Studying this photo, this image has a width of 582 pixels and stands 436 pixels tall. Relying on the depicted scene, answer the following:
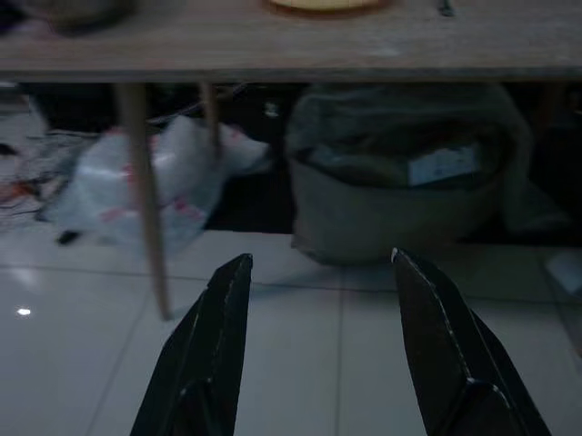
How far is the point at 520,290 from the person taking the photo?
887 mm

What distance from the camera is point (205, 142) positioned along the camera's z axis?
1008 mm

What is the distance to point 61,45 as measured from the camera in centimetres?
41.2

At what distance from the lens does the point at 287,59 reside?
1.209 ft

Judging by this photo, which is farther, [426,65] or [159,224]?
[159,224]

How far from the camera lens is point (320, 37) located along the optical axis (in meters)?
0.40

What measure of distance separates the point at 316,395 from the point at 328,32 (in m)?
0.67

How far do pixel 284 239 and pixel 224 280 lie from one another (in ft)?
3.08

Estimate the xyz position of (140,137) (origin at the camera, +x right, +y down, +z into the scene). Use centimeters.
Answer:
(-25.0, -13.0, 59.9)

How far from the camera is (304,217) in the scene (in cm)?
92.1

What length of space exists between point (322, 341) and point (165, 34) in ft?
2.21

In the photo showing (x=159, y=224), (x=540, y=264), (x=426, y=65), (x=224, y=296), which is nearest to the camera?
(x=224, y=296)

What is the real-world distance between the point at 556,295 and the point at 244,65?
90.6 cm

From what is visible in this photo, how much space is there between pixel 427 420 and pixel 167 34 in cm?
45.8

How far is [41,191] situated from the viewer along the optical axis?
1.20m

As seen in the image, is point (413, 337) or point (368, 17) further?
point (368, 17)

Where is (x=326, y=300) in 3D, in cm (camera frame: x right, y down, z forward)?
(7.9, 20.1, 90.0)

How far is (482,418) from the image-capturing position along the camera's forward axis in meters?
0.07

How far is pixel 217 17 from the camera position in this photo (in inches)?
17.51

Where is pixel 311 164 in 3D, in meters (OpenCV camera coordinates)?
(0.038, -0.118, 0.830)

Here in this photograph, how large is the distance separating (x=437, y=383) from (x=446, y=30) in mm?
426

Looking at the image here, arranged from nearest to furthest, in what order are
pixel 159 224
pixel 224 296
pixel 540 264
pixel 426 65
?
pixel 224 296 → pixel 426 65 → pixel 159 224 → pixel 540 264

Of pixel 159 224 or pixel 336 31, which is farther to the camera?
pixel 159 224
